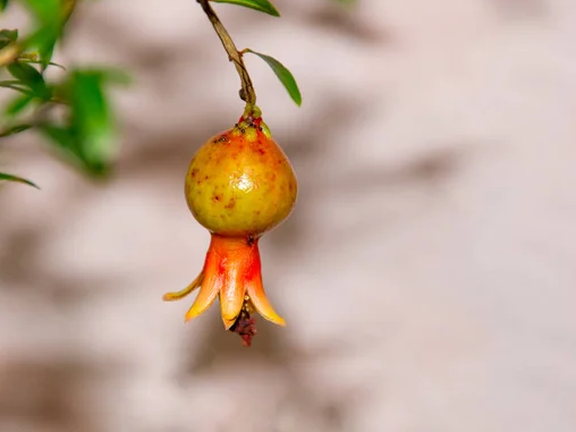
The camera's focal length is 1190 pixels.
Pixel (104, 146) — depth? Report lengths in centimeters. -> About 21.7 centimeters
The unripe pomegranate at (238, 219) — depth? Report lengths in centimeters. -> About 28.5 centimeters
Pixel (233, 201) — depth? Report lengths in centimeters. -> About 28.2 centimeters
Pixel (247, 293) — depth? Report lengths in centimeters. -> About 29.8 centimeters
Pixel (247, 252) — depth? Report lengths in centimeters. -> About 29.7 centimeters
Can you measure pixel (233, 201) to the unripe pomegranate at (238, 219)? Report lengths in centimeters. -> About 0.5 centimeters
